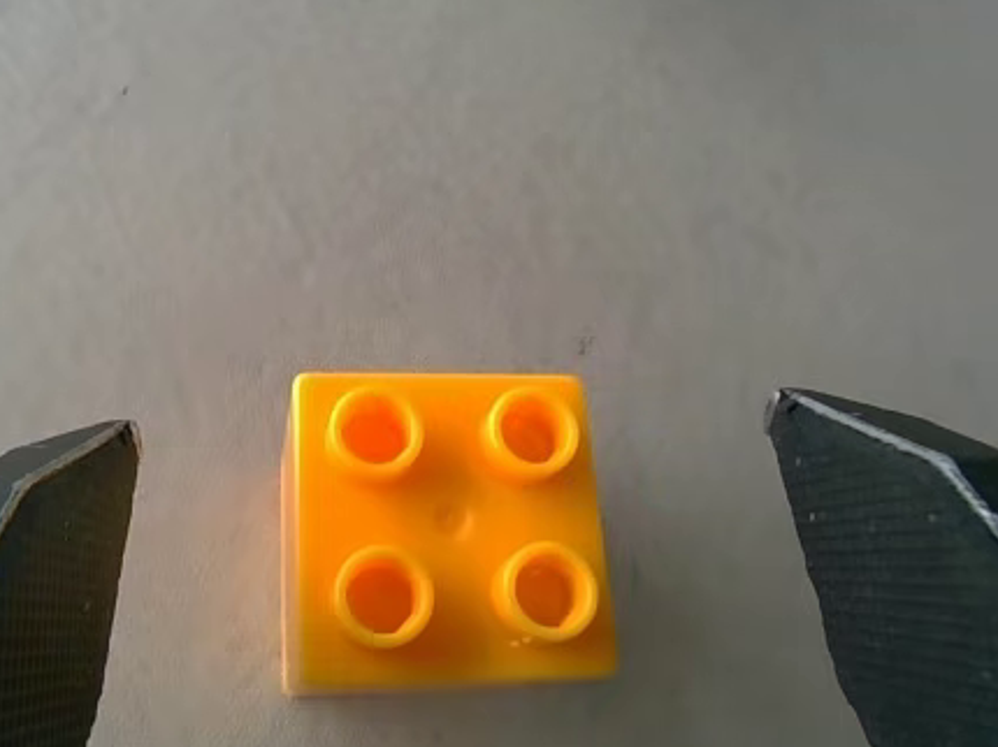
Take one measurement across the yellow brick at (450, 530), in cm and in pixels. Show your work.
Real size ≈ 3.3 cm
Opposite edges: (450, 374), (450, 687)
Size in pixels = 687 − 374 = 313 px
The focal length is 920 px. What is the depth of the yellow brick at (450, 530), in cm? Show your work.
Depth = focal length × real size / size in pixels = 920 × 3.3 / 313 = 9.7 cm
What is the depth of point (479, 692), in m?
0.120
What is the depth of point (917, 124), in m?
0.167
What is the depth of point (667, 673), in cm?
11.8
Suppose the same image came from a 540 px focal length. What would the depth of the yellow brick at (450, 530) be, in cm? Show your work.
Depth = focal length × real size / size in pixels = 540 × 3.3 / 313 = 5.7 cm
